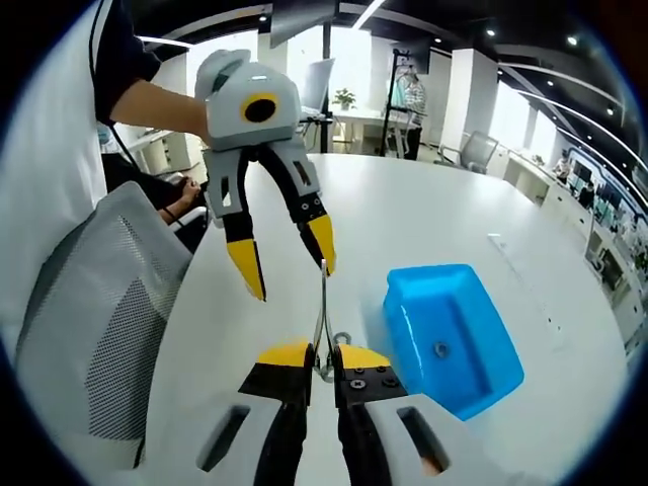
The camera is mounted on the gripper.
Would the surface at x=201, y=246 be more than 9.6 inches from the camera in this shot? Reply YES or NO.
YES
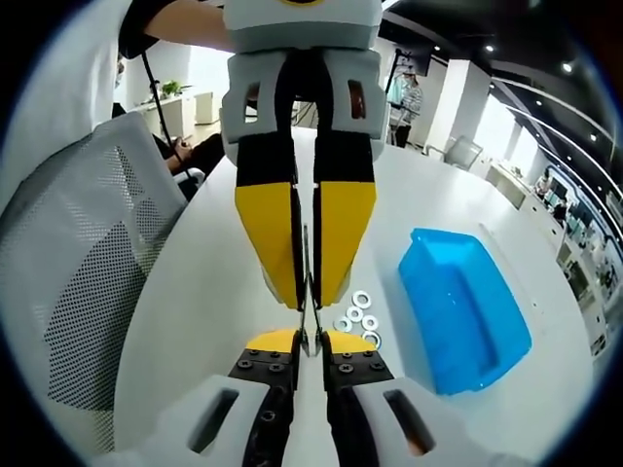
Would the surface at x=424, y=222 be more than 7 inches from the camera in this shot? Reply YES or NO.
YES
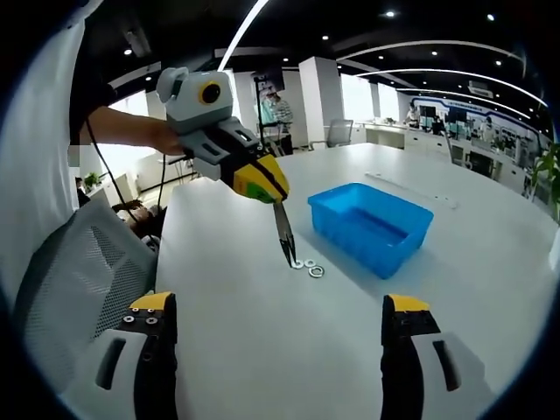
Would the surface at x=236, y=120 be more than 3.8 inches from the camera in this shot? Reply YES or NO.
YES
